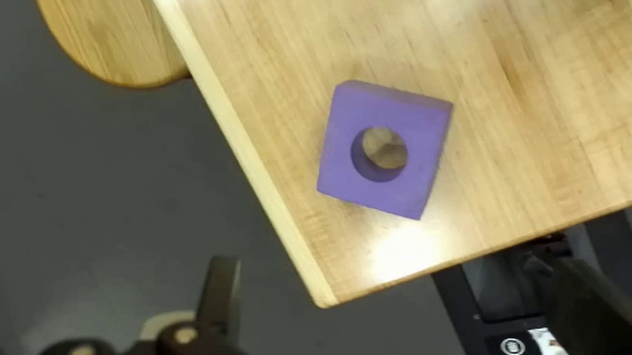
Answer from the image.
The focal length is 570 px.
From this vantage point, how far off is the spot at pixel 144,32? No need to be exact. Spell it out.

eight hundred thirty-three millimetres

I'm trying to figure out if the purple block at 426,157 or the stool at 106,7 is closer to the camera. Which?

the purple block

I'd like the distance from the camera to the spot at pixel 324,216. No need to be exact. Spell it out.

four hundred fifty-four millimetres

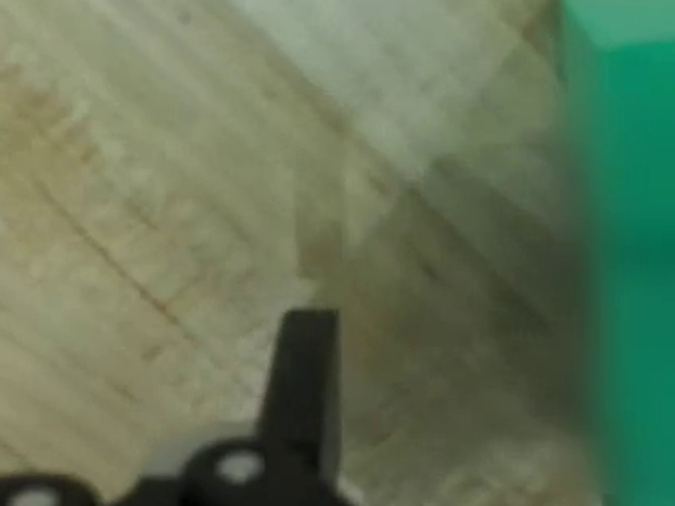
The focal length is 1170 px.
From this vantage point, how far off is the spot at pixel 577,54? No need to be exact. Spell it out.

one hundred forty-nine millimetres

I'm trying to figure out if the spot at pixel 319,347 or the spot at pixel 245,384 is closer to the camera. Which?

the spot at pixel 319,347

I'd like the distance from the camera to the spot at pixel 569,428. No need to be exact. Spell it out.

one hundred eighty-eight millimetres

